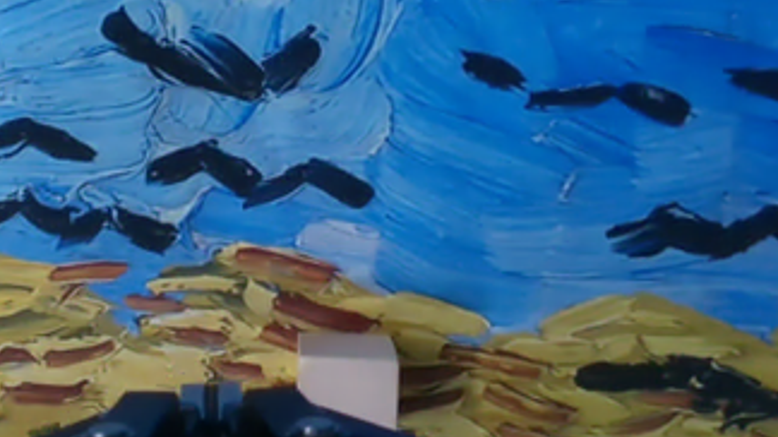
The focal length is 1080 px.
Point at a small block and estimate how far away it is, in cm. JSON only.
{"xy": [349, 363], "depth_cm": 32.5}
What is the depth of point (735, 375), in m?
0.34
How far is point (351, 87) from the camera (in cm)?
34.9
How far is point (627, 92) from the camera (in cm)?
34.4
